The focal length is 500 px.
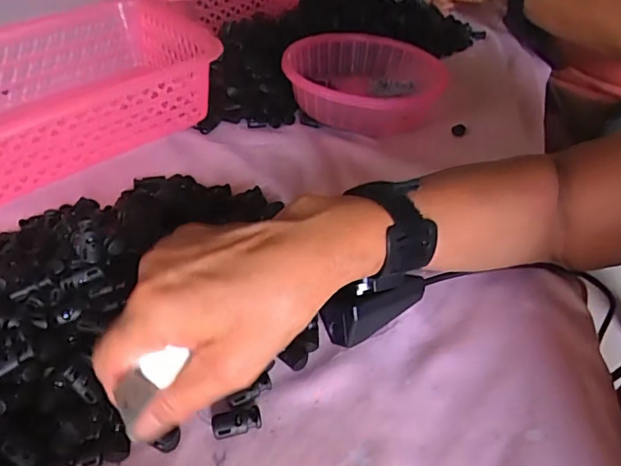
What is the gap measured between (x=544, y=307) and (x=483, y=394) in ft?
0.297

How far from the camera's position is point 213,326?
0.756 ft

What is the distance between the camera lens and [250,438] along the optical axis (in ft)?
0.925

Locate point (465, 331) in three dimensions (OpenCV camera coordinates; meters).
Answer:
(0.103, 0.066, 0.335)

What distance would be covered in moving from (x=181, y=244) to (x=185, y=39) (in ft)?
1.035

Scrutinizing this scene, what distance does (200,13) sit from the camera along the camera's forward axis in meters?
0.601

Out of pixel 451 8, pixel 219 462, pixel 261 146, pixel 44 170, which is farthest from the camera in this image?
pixel 451 8

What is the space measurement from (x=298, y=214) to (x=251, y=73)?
0.358 metres

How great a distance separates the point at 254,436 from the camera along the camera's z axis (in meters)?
0.283

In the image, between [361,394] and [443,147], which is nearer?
[361,394]

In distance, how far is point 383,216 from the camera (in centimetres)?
26.8

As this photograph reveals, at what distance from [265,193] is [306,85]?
115mm

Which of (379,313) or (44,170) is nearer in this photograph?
(379,313)

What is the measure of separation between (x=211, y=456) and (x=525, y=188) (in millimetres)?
249

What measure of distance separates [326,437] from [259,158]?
27.0cm

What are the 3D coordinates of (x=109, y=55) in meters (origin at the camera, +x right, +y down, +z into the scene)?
(-0.223, -0.198, 0.560)

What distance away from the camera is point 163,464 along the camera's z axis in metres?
0.270

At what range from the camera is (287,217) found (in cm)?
26.5

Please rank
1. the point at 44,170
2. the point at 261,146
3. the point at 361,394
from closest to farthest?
the point at 361,394 → the point at 44,170 → the point at 261,146

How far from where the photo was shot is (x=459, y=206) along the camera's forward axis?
29.8 cm

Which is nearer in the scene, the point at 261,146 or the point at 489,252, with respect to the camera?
the point at 489,252

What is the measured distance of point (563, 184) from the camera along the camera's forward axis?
12.97 inches

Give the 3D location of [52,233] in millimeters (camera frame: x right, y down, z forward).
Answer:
(-182, 0, 354)
